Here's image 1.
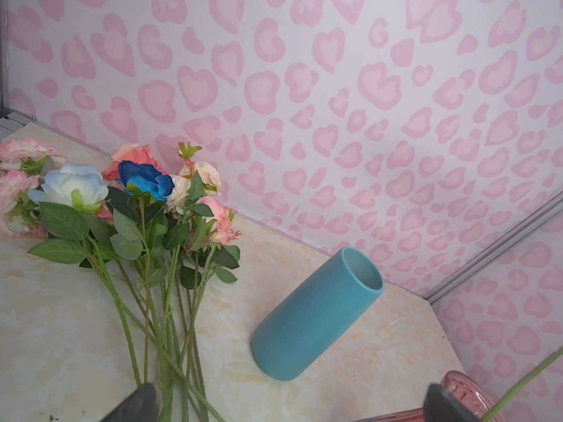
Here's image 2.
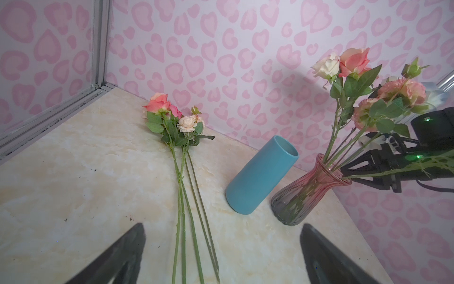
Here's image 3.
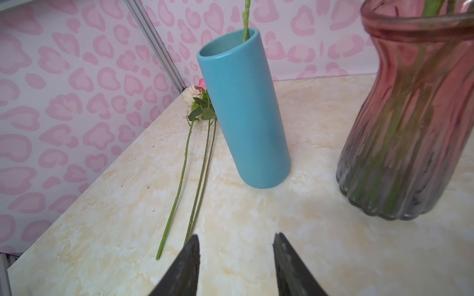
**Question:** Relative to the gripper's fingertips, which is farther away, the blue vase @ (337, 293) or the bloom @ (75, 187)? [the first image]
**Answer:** bloom

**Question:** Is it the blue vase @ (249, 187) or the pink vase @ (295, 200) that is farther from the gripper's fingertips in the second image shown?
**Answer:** pink vase

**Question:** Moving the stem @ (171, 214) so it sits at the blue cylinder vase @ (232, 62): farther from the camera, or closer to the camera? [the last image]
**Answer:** closer

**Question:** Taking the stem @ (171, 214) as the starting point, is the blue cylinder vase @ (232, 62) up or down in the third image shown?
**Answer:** up

